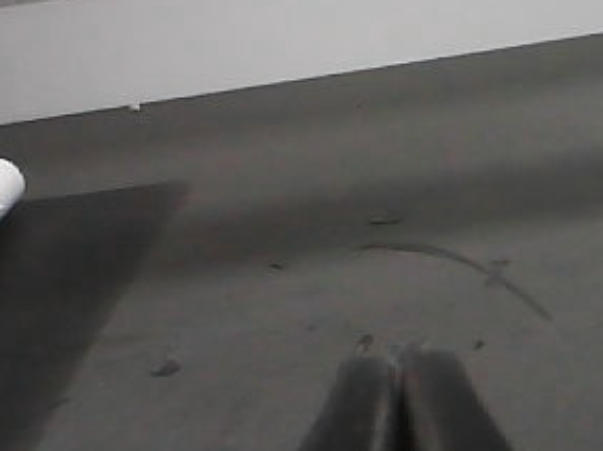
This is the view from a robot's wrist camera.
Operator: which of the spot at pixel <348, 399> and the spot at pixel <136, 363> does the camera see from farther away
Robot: The spot at pixel <136, 363>.
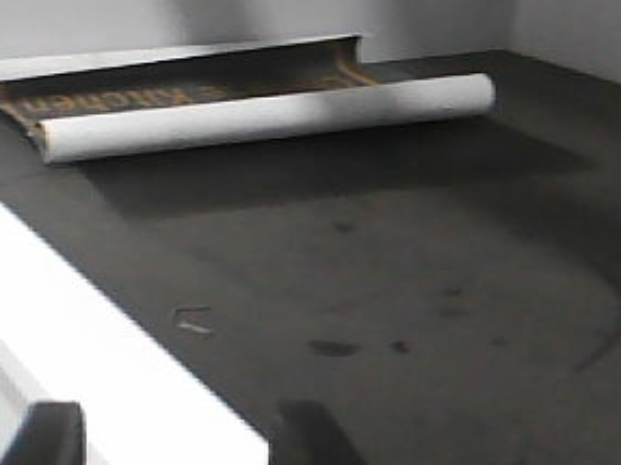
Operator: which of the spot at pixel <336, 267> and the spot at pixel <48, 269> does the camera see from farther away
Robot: The spot at pixel <336, 267>.
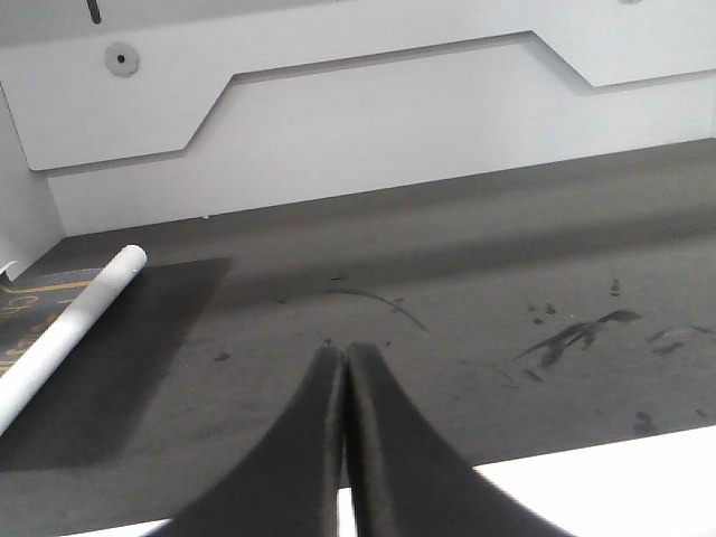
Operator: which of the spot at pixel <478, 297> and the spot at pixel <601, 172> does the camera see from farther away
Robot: The spot at pixel <601, 172>.
